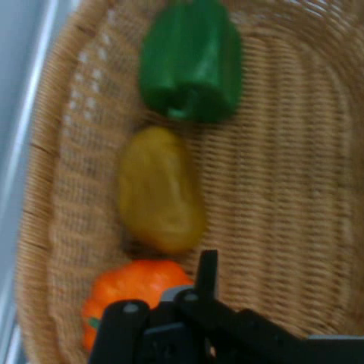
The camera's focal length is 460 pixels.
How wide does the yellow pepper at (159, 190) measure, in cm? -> Approximately 5.9 centimeters.
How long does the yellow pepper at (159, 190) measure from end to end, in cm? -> Approximately 9.4 centimeters.
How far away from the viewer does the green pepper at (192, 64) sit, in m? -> Approximately 0.314 meters.
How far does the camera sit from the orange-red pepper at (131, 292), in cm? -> Approximately 30.9 centimeters.
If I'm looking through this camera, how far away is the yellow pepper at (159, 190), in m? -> Approximately 0.315 meters.
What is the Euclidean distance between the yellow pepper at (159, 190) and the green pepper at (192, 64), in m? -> Approximately 0.089 meters.
